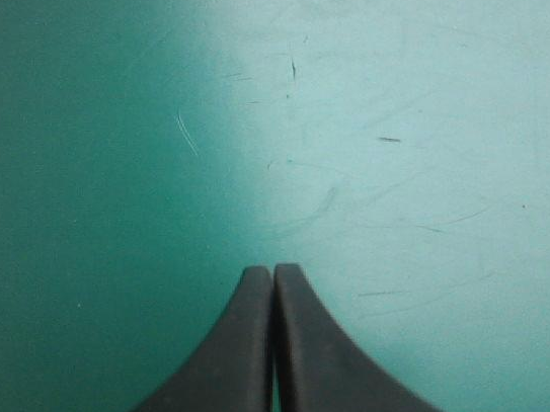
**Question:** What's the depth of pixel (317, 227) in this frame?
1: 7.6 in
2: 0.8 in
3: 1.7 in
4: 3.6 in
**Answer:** 1

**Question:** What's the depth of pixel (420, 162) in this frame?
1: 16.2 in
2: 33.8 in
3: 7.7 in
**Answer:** 3

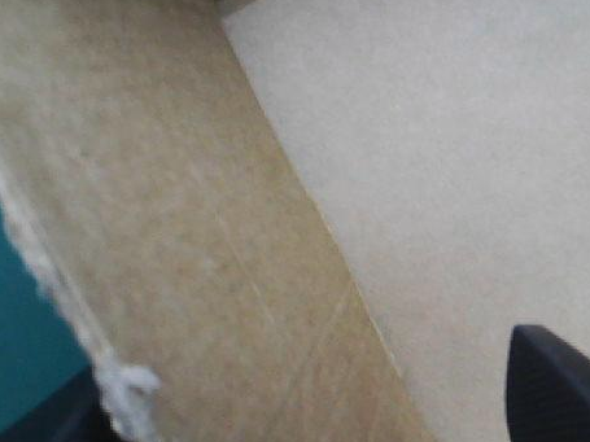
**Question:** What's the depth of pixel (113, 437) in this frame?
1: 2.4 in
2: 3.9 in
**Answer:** 2

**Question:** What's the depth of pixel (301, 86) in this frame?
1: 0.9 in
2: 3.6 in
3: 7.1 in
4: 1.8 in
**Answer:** 3

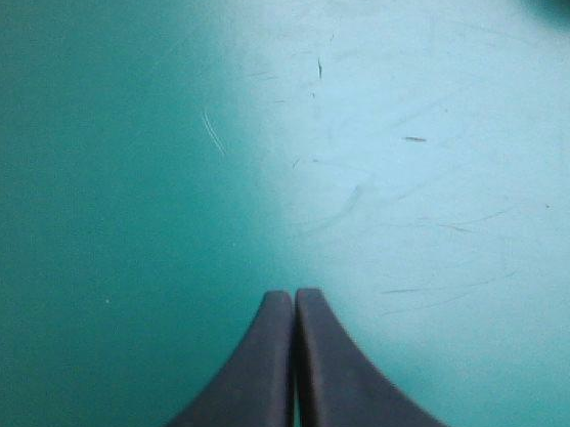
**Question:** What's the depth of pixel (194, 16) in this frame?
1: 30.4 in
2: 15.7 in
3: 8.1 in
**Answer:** 3

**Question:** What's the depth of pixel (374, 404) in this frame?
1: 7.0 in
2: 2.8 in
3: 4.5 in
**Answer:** 2

